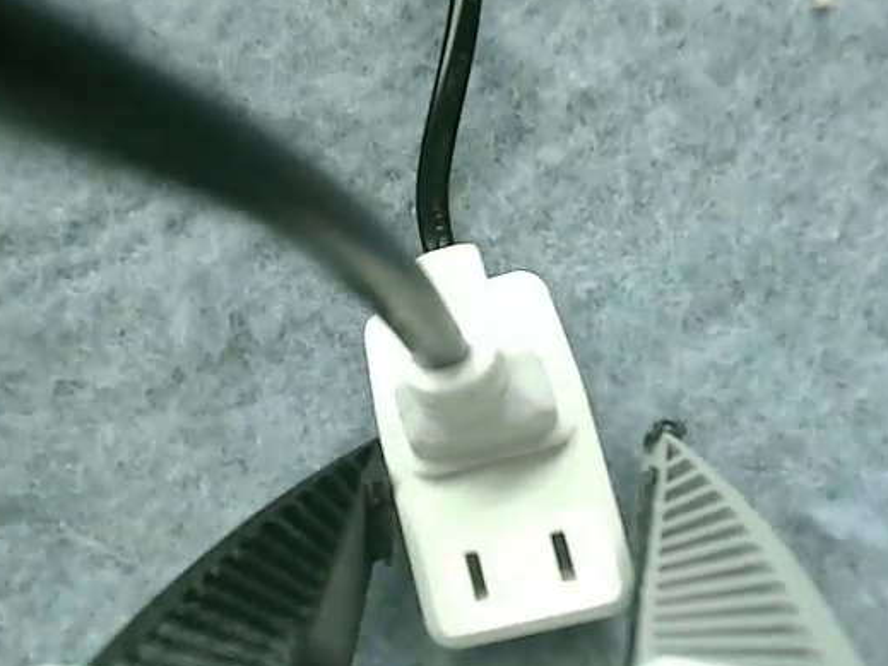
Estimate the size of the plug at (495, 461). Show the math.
Real size ~ 5.3 cm
Edge pixels: (442, 249), (538, 632)
Size in pixels = sqrt((538 - 442)**2 + (632 - 249)**2) = 395 px
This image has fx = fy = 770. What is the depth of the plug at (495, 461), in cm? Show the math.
Depth = focal length * real size / size in pixels = 770 * 5.3 / 395 = 10.3 cm
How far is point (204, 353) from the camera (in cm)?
12.4
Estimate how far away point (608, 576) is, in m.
0.099
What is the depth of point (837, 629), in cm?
8.2
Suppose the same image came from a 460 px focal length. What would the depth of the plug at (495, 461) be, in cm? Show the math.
Depth = focal length * real size / size in pixels = 460 * 5.3 / 395 = 6.2 cm
